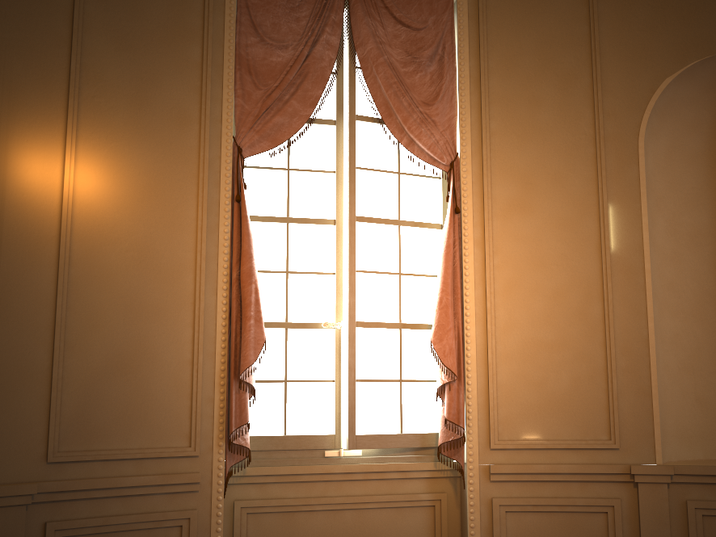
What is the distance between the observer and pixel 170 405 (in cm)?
365

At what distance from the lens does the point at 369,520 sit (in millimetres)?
4010

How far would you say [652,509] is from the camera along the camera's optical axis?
3.62m

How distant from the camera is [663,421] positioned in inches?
151

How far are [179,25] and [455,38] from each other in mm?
1661

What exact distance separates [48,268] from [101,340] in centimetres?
41

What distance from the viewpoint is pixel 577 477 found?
378 cm

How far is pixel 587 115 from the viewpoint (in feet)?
13.6

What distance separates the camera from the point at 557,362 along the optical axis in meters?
3.93

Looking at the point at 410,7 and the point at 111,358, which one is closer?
the point at 111,358

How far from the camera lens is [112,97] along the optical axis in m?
3.78

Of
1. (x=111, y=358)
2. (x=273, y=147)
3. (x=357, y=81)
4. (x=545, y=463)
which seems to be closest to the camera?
(x=111, y=358)

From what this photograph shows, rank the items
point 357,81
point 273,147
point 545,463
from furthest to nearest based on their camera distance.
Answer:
point 357,81 → point 273,147 → point 545,463

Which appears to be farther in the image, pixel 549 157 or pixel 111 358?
pixel 549 157

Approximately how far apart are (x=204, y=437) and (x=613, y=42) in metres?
3.21

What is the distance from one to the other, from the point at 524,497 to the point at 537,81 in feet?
7.91

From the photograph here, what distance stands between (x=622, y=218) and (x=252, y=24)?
237 cm

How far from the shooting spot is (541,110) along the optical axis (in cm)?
422

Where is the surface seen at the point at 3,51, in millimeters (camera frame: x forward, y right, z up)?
(3517, -1652, 1013)

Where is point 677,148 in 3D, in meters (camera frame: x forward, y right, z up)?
(4.28, 1.94, 0.73)

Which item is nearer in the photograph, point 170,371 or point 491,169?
point 170,371

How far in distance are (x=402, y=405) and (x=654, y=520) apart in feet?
4.87

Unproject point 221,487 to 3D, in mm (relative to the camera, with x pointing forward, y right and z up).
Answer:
(3664, -699, -1120)
